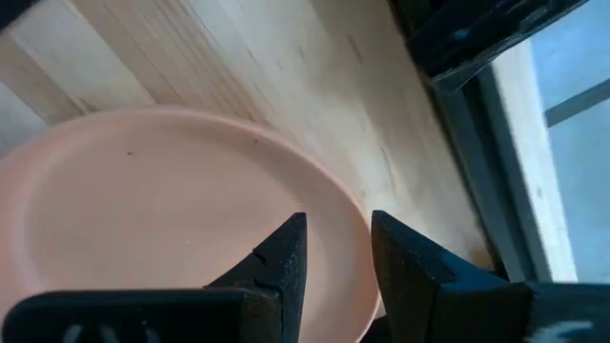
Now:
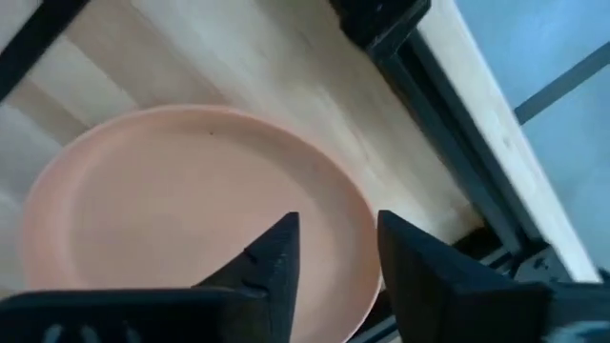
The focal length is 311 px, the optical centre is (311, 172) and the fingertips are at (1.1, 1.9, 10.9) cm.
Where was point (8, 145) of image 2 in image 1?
out of view
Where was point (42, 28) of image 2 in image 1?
out of view
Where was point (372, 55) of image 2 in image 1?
[435, 86]
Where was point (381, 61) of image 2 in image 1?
[443, 93]
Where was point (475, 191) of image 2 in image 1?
[496, 232]
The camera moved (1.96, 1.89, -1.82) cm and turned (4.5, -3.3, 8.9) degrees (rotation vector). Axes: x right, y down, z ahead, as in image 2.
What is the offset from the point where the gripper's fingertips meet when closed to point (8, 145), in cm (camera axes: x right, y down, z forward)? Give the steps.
Match in image 1: out of view, so can't triangulate
Depth ≈ 14.9 cm
Right of the camera ≈ -14.7 cm
Down from the camera ≈ -1.3 cm
Offset = (right, down, depth) − fingertips = (-14.7, -1.3, 14.9) − (1.1, 1.9, 10.9) = (-15.8, -3.2, 4.0) cm
Would closing now pinch that exact spot? no
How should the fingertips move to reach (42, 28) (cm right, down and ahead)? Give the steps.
Match in image 1: out of view, so can't triangulate
Depth ≈ 13.0 cm
Right of the camera ≈ -11.4 cm
Down from the camera ≈ -6.1 cm
Offset = (right, down, depth) − fingertips = (-11.4, -6.1, 13.0) − (1.1, 1.9, 10.9) = (-12.5, -8.0, 2.1) cm
Would closing now pinch that exact spot? no
